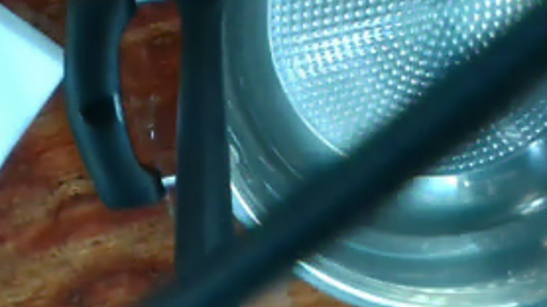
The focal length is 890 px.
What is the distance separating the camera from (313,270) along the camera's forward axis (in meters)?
0.446

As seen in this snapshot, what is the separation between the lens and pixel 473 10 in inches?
19.56

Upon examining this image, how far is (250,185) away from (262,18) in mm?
96

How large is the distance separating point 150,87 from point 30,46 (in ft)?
0.243

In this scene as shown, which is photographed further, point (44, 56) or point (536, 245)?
point (536, 245)

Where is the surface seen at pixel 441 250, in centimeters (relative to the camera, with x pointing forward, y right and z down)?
(50.5, 9.4, 5.5)

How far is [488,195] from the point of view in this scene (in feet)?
1.720

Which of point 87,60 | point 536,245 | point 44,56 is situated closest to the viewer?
point 87,60

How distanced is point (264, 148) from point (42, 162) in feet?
0.443

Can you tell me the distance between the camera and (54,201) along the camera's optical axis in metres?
0.523

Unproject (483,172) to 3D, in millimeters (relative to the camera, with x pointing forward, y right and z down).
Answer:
(528, 122, 11)

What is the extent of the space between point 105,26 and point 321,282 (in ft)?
0.548

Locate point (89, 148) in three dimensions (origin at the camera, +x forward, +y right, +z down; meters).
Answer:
(0.399, -0.083, -0.002)

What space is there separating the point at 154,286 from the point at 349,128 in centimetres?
15.7

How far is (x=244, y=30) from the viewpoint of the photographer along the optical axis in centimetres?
47.8

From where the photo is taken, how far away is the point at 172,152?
1.710 feet

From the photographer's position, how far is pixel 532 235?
0.504 metres

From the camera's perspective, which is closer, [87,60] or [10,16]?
[87,60]

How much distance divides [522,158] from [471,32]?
0.269ft

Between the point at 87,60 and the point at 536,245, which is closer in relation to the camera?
the point at 87,60

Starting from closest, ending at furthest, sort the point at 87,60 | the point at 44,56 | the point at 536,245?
the point at 87,60, the point at 44,56, the point at 536,245

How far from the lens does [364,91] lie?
0.507 meters

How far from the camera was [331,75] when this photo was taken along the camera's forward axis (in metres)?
0.501
